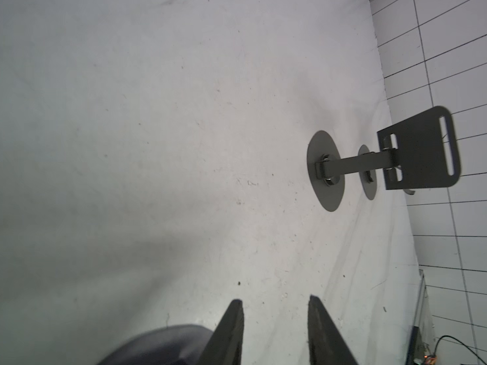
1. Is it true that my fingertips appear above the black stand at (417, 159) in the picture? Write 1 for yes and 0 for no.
0
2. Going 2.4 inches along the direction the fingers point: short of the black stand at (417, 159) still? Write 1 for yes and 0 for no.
1
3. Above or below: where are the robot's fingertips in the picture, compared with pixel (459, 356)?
above
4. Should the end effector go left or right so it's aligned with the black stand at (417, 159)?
right
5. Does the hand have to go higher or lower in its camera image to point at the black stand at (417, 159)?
up
